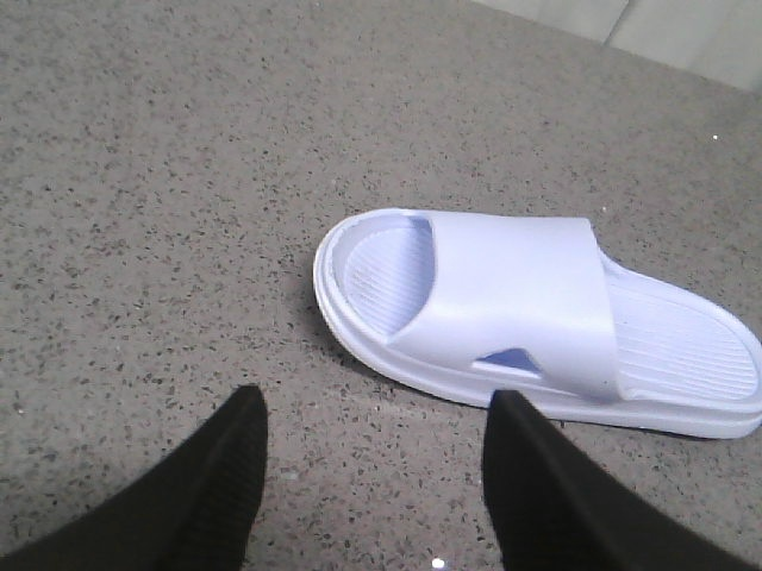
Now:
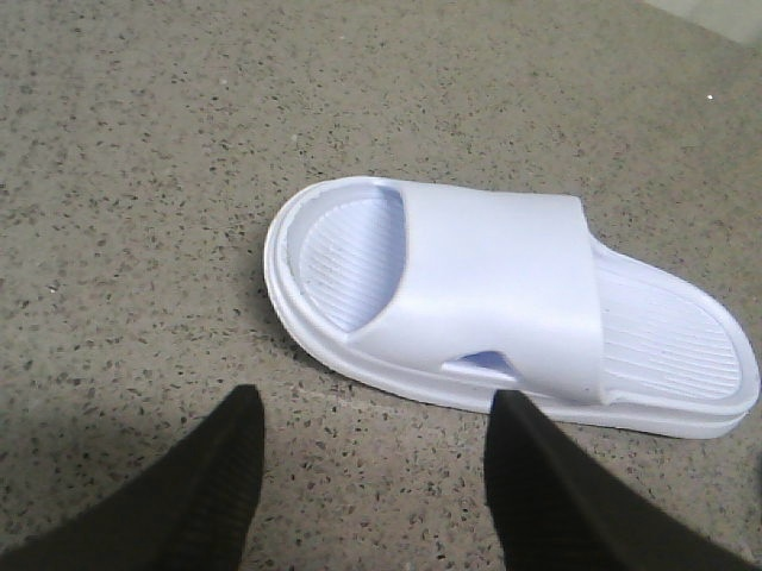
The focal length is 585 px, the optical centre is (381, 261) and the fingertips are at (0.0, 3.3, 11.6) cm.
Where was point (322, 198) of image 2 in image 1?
[361, 225]
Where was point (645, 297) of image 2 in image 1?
[660, 310]
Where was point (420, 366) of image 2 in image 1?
[453, 365]
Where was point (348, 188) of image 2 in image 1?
[382, 218]
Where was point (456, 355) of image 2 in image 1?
[484, 353]
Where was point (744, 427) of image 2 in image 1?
out of view
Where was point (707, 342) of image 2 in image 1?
[724, 350]
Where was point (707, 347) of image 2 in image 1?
[724, 355]
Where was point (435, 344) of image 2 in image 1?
[464, 343]
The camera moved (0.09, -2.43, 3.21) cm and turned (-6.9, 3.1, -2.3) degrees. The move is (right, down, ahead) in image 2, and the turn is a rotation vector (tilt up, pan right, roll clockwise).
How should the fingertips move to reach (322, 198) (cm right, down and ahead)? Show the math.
Match in image 1: (361, 225)
Lens distortion: small
With the camera's turn undone = (361, 225) rotated by (6.9, -3.1, 2.3) degrees = (332, 152)
Shift in y = 152 − 198 = -46 px
Pixels from centre = 152 − 261 = -109 px
Depth = (focal length × move down − pixels from centre × move ahead) / shift = (585 × (-2.43) − (-109) × 3.21) / (-46) = (-1421.55 − (-349.89)) / (-46) = -1071.66 / (-46) = 23.3 cm
Right of the camera = (x − centre x) × depth / focal length = (322 − 381) × 23.3 / 585 = -2.3 cm
Down from the camera = (y − centre y) × depth / focal length = (198 − 261) × 23.3 / 585 = -2.5 cm
Offset = (right, down, depth) − fingertips = (-2.3, -2.5, 23.3) − (0.0, 3.3, 11.6) = (-2.3, -5.8, 11.7) cm
Would closing now pinch that exact spot? no
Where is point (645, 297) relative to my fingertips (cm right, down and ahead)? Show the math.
Match in image 1: (660, 310)
Lens distortion: small
With the camera's turn undone = (660, 310) rotated by (6.9, -3.1, 2.3) degrees = (620, 249)
Shift in y = 249 − 297 = -48 px
Pixels from centre = 249 − 261 = -12 px
Depth = (focal length × move down − pixels from centre × move ahead) / shift = (585 × (-2.43) − (-12) × 3.21) / (-48) = (-1421.55 − (-38.52)) / (-48) = -1383.03 / (-48) = 28.8 cm
Right of the camera = (x − centre x) × depth / focal length = (645 − 381) × 28.8 / 585 = 13.0 cm
Down from the camera = (y − centre y) × depth / focal length = (297 − 261) × 28.8 / 585 = 1.8 cm
Offset = (right, down, depth) − fingertips = (13.0, 1.8, 28.8) − (0.0, 3.3, 11.6) = (13.0, -1.5, 17.2) cm
Would closing now pinch that exact spot? no
